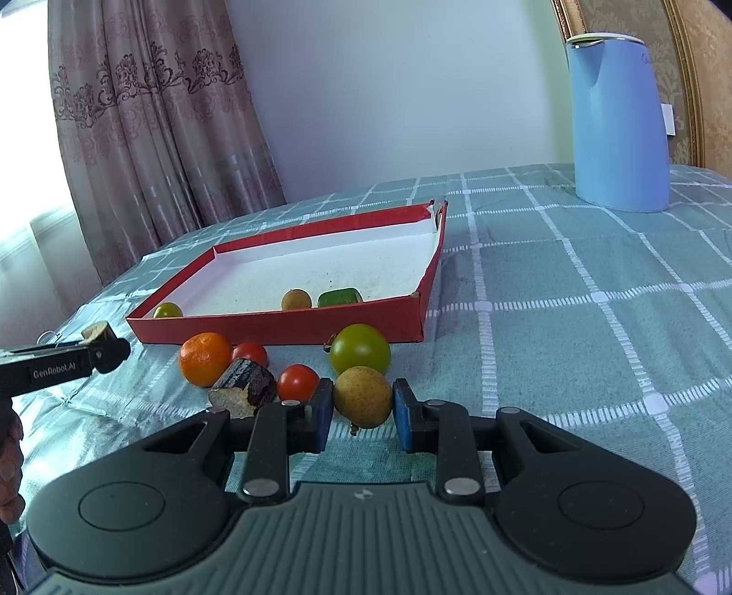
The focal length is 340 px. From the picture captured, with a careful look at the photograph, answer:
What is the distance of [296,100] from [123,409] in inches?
50.54

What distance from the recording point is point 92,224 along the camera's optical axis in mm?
770

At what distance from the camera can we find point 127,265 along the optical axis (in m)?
0.932

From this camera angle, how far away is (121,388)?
254mm

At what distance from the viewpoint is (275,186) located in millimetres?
1406

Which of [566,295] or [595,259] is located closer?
[566,295]

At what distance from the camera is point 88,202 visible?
0.747m

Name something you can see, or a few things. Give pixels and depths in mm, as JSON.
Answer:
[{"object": "dark cut chunk", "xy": [245, 388], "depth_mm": 179}, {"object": "tan longan", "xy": [363, 396], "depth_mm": 125}, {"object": "bigger green tomato", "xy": [360, 349], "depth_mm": 187}, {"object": "tall blue kettle", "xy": [618, 124], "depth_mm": 274}]

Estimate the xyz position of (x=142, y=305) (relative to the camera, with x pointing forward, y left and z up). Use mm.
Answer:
(330, 249, -1)

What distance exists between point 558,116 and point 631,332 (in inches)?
36.95

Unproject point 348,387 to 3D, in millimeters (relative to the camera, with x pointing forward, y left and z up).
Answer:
(128, 5, -31)

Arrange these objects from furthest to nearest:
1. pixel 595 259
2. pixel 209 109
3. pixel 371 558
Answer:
pixel 209 109
pixel 595 259
pixel 371 558

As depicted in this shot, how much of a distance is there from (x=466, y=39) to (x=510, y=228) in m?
0.864

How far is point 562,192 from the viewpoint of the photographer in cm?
40.4

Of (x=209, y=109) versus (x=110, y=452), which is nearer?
(x=110, y=452)

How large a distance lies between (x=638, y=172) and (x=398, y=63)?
923mm

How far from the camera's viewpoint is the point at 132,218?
3.007 feet

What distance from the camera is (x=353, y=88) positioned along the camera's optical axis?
1.035 meters
